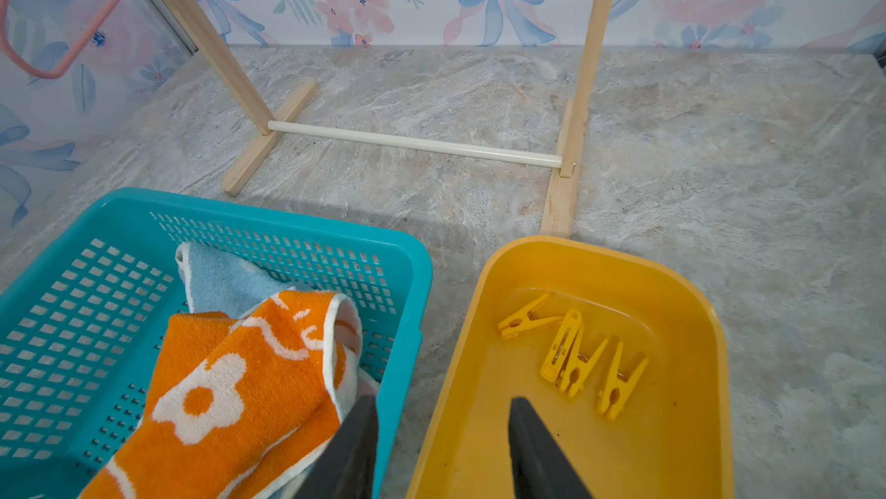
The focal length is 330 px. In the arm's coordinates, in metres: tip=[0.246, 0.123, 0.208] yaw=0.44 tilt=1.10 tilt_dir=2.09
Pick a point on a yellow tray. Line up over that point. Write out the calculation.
Yellow tray: at (511, 256)
Spot straight below the gripper: (490, 457)
Gap right in the image ≈ 0.029 m
Gap up in the image ≈ 0.131 m
Image right, in the arm's axes = (cos(yaw), sin(yaw)) = (cos(0.44), sin(0.44)) = (0.905, 0.426)
Image up, in the arm's axes = (-sin(yaw), cos(yaw)) = (-0.426, 0.905)
Move = gap right × image right + gap up × image up = 0.029 × (0.905, 0.426) + 0.131 × (-0.426, 0.905) = (-0.030, 0.131) m
Goal = tip + move = (0.246, 0.123) + (-0.030, 0.131) = (0.216, 0.254) m
Distance to move = √((-0.030)² + 0.131²) = 0.134 m
Lined up before the move (within 0.02 m)? 0.134 ≥ 0.02, so no
